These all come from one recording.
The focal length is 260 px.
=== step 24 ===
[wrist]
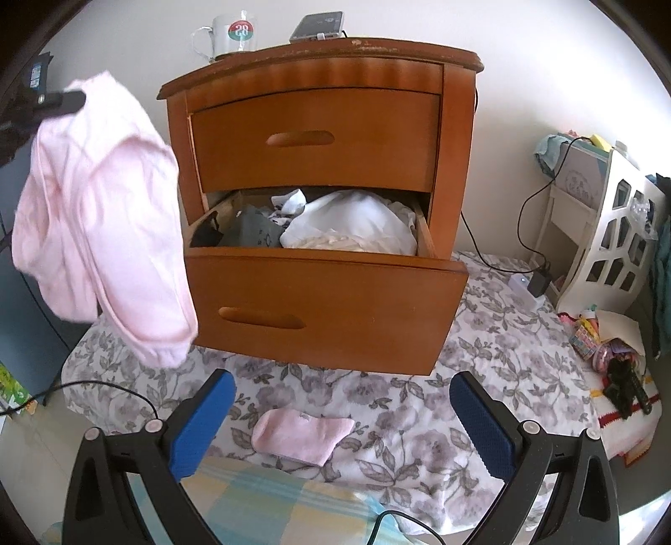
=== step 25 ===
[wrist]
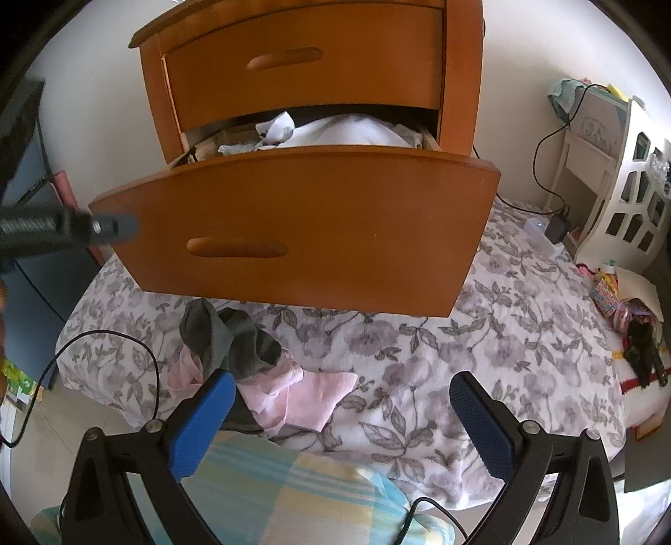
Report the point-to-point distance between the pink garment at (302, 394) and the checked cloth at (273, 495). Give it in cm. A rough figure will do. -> 15 cm
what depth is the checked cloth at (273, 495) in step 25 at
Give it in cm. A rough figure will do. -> Looks like 14 cm.
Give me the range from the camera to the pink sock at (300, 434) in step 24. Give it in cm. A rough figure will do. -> Close to 31 cm.
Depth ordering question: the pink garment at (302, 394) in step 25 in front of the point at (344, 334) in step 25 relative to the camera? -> yes
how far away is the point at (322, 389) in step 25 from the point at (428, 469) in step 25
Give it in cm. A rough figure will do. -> My estimate is 15 cm.
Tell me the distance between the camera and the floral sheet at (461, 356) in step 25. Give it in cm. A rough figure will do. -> I'd say 32 cm.
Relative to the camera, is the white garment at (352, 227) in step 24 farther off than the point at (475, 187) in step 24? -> no
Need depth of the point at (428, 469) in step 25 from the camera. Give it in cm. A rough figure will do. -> Looks like 21 cm.
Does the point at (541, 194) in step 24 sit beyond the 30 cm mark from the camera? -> yes
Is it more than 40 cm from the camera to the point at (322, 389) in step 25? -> no
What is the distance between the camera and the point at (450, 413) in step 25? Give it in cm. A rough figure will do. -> Maybe 27 cm.
